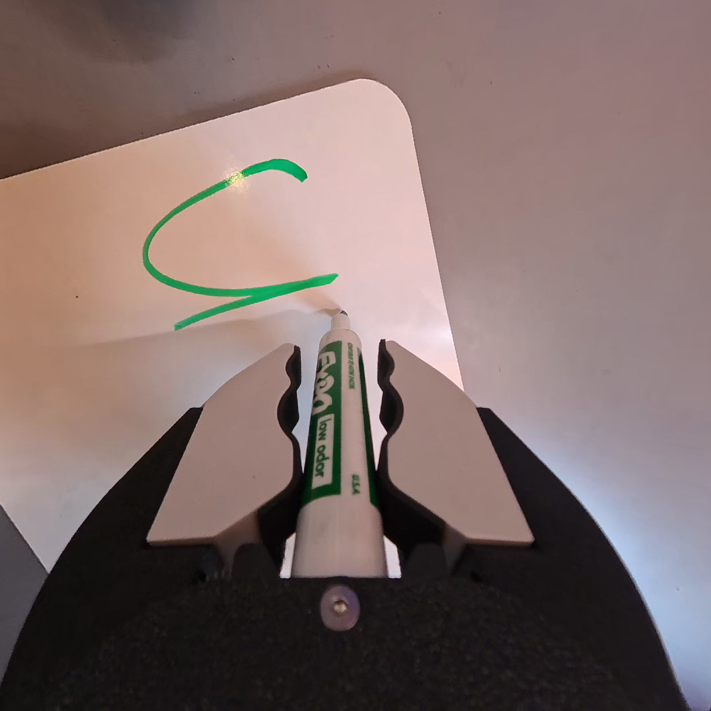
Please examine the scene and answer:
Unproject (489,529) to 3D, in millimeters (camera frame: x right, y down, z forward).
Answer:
(25, 33, 64)

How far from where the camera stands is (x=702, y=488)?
0.232 metres

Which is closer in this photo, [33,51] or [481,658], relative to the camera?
[481,658]

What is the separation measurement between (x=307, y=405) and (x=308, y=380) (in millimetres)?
13

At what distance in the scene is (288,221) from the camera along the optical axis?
0.489ft

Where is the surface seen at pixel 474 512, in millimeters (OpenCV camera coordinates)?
(23, 31, 67)

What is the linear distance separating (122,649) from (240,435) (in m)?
0.045

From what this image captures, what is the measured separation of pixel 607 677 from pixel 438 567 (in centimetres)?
2.3

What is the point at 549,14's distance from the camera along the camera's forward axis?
0.154 m

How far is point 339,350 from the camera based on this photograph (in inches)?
4.58

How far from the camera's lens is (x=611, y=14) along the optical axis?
0.521 feet

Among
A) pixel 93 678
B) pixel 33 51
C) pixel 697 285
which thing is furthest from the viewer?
pixel 697 285

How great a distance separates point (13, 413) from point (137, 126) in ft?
0.437

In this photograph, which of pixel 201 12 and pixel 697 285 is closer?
pixel 201 12

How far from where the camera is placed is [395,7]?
14.2 centimetres

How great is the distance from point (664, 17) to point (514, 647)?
249mm

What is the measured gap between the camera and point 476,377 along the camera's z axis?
0.183 metres

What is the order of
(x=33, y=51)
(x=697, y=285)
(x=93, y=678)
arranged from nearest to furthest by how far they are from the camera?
(x=93, y=678) → (x=33, y=51) → (x=697, y=285)

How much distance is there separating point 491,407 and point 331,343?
0.367 feet

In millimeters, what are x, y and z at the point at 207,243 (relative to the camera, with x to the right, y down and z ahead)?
(-64, -47, 145)

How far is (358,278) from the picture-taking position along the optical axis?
160 millimetres

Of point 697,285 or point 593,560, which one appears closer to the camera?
point 593,560

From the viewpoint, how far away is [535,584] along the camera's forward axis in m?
0.056
